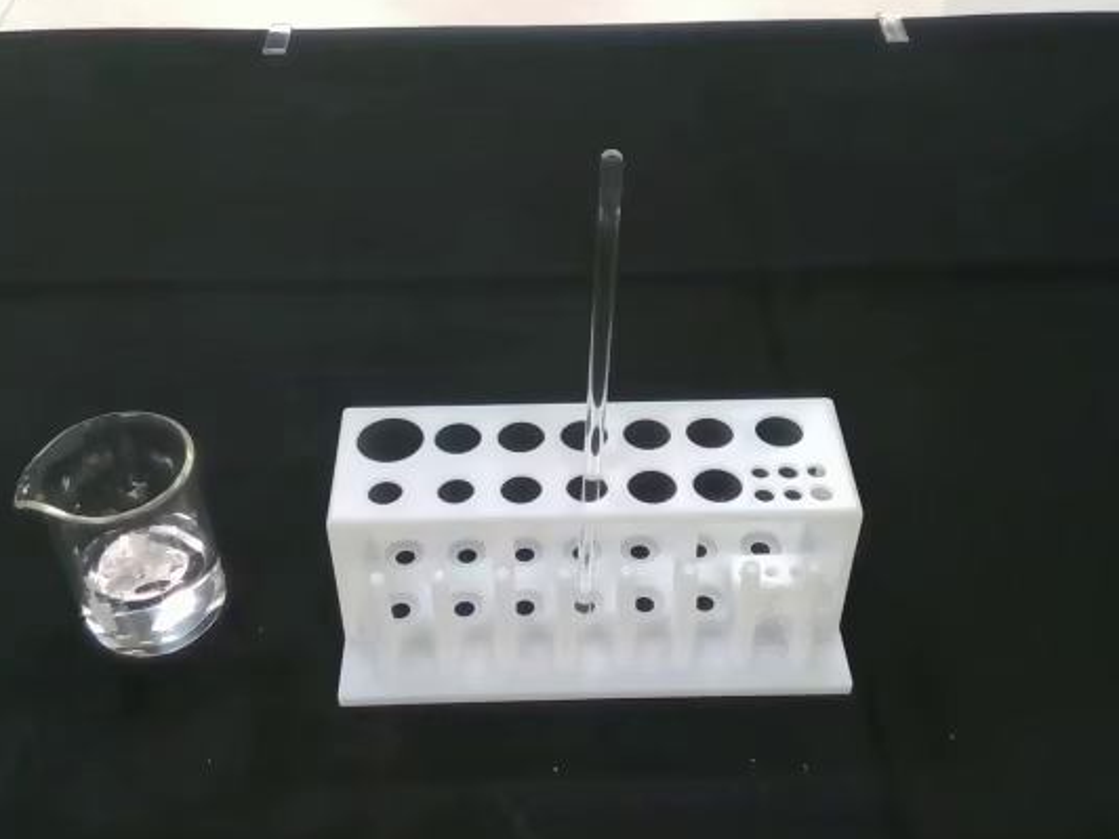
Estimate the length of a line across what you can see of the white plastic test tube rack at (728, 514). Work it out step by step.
Real span: about 22.7 cm
Edges: (333, 557), (855, 544)
Span in the image = sqrt((855 - 333)^2 + (557 - 544)^2) = 522 px
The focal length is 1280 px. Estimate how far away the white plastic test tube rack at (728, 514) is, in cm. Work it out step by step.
Depth = focal length * real span / span in the image = 1280 * 22.7 / 522 = 55.7 cm
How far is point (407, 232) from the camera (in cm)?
84.4
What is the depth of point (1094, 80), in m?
0.99
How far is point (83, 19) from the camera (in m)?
2.59
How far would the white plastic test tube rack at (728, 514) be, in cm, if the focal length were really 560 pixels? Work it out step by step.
Depth = focal length * real span / span in the image = 560 * 22.7 / 522 = 24.4 cm
